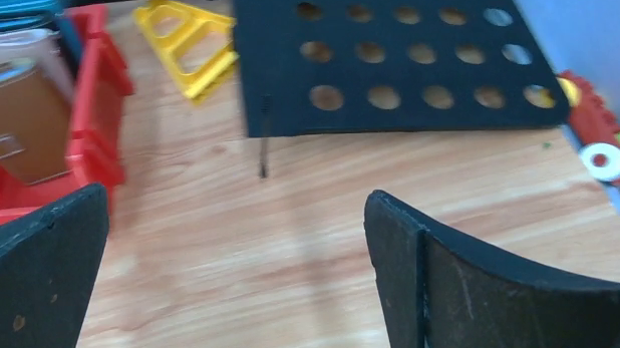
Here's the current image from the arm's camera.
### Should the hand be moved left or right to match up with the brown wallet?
left

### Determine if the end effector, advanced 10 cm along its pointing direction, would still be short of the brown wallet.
Yep

